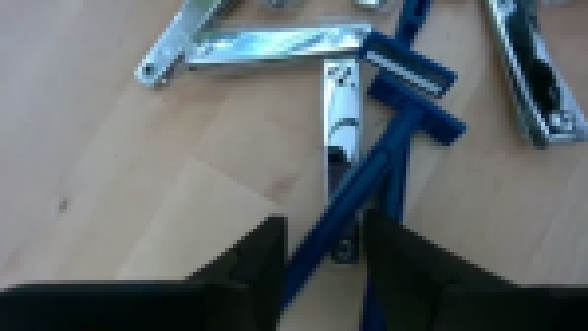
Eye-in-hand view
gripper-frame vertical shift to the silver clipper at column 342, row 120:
up by 1.4 inches
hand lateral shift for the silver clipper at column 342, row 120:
right by 0.2 inches
